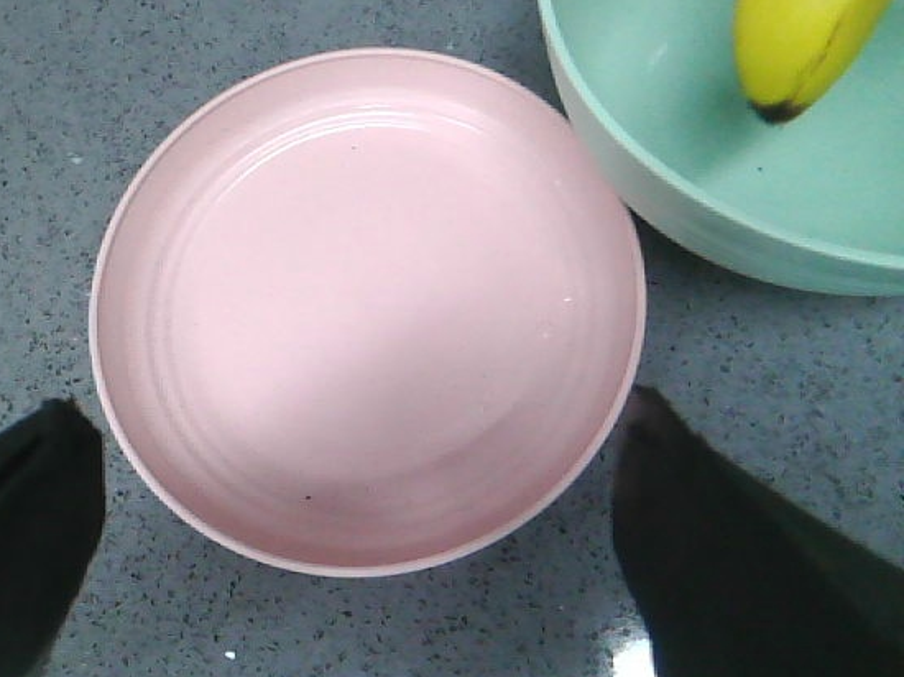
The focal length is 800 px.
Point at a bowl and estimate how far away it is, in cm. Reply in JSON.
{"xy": [368, 296], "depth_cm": 30.9}
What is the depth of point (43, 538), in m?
0.087
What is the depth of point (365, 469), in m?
0.286
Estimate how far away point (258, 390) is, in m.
0.300
